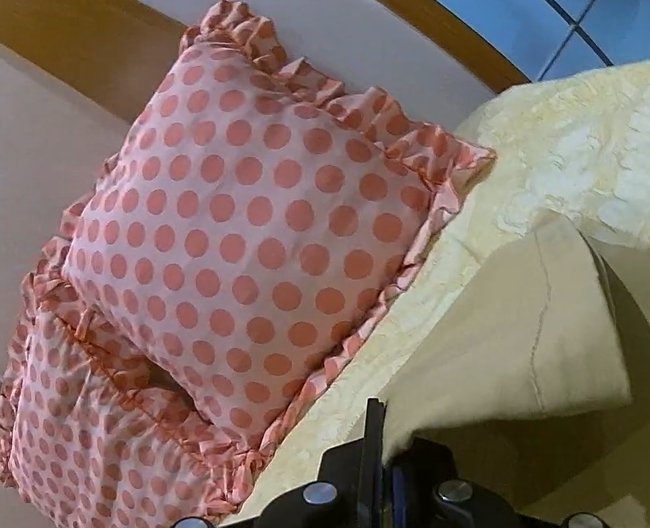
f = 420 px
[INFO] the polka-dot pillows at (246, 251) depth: 39 centimeters
